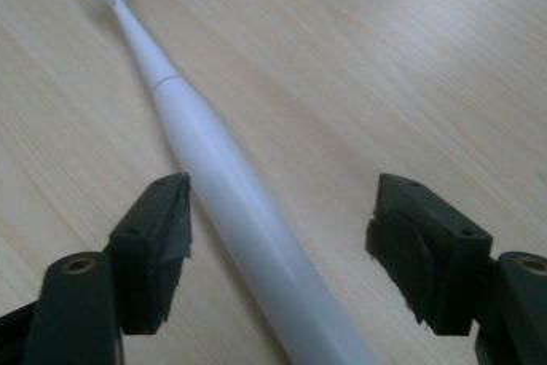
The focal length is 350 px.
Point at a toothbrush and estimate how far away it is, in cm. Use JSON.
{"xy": [314, 329], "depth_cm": 12.4}
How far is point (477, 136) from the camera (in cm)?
18.8
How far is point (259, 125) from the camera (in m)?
0.17
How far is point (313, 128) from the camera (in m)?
0.18
